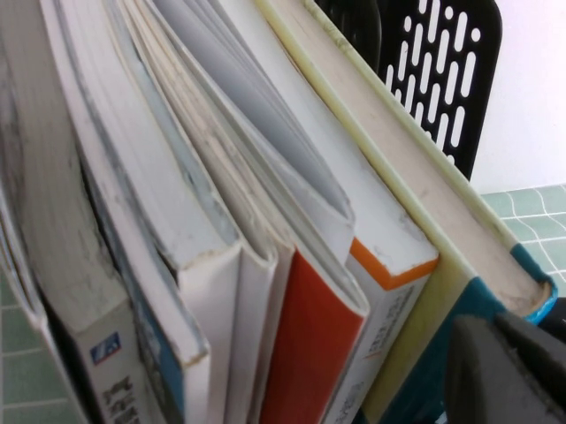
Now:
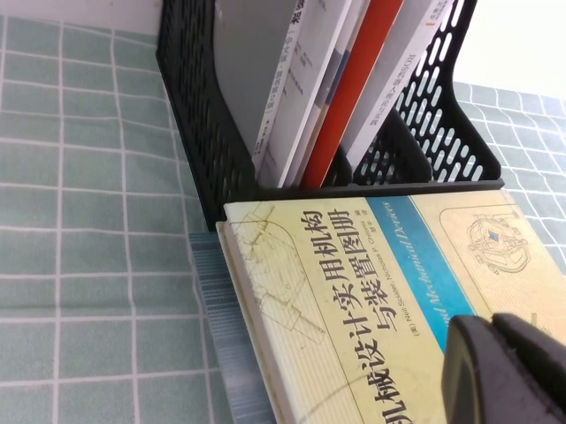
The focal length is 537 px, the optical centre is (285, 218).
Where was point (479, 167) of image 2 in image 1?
hidden
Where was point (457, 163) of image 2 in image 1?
hidden
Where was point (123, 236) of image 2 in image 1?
out of view
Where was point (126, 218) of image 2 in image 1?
out of view
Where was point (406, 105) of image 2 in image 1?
hidden
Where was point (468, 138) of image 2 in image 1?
hidden
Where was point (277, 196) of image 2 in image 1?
out of view
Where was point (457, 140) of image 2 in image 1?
hidden
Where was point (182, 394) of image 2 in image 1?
out of view
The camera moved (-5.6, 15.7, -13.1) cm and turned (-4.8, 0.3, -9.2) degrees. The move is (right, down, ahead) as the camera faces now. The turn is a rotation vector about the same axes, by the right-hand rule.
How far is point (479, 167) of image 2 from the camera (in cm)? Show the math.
Match in image 1: hidden, so can't triangulate
Depth ≈ 54.4 cm
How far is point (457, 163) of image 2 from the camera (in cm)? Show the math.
Match in image 1: hidden, so can't triangulate
Depth ≈ 56.3 cm
